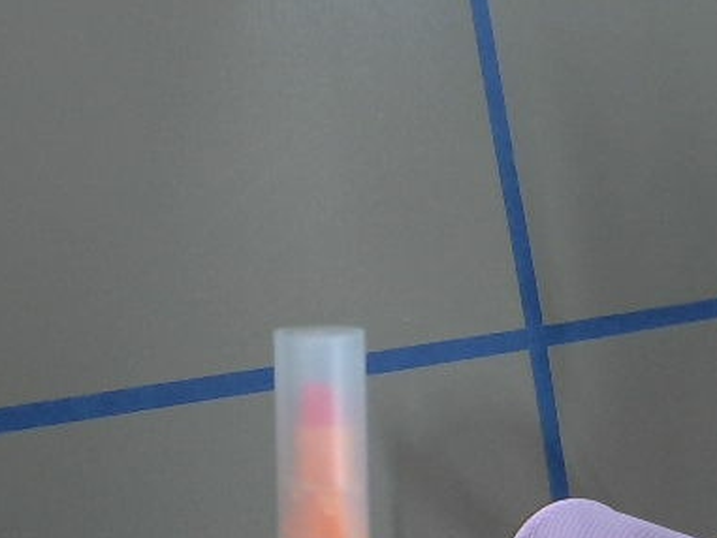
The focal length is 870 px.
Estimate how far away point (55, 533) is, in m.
0.353
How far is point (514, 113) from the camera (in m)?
0.436
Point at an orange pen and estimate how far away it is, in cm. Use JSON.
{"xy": [320, 362], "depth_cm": 14.9}
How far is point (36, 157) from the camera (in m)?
0.372
